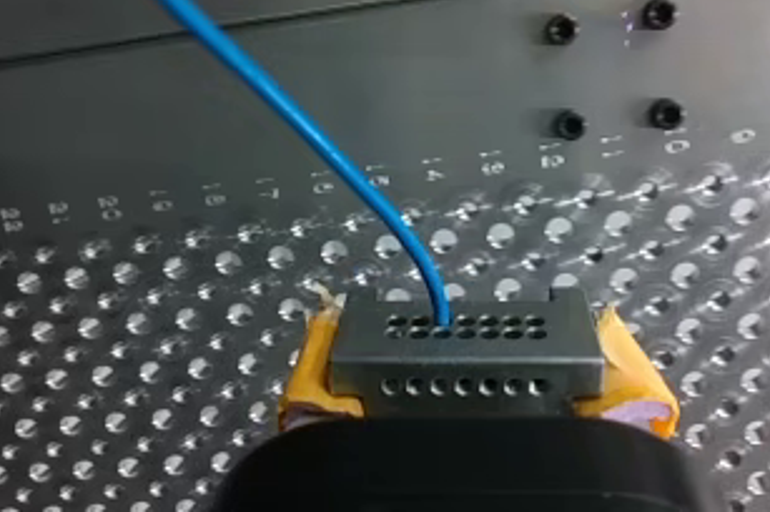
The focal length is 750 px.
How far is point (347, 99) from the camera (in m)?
0.253
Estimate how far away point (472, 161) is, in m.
0.253
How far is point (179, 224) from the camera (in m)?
0.273
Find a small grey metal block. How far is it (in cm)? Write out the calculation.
Position in the image: (512, 362)
Edges: (331, 354), (600, 351)
Size in the image = √((600 − 331)² + (354 − 351)²) = 269 px
Actual size ≈ 3.9 cm
Depth = focal length × actual size / size in the image = 750 × 3.9 / 269 = 10.9 cm
